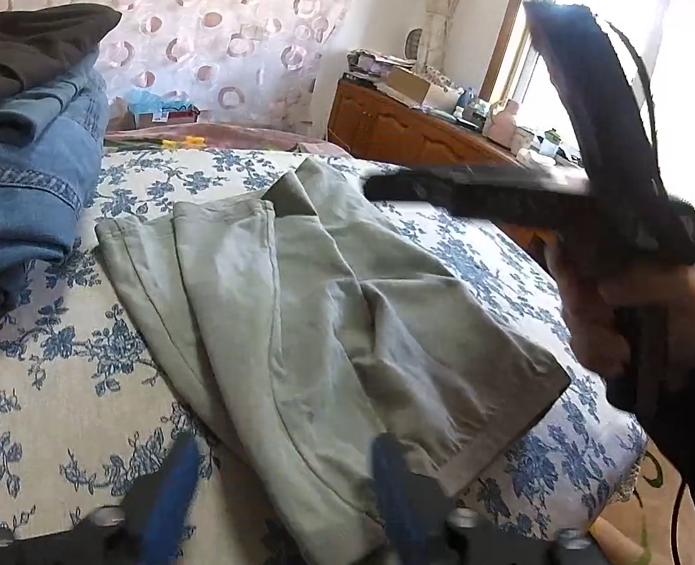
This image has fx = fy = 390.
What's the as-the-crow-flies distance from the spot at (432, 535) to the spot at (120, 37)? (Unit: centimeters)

215.3 cm

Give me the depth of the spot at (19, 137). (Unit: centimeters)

14.1 cm

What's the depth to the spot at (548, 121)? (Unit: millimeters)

1746 mm

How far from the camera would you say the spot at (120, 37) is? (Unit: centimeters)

140.9 cm

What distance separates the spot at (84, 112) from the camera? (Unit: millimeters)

217 mm

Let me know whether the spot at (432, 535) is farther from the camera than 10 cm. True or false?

False

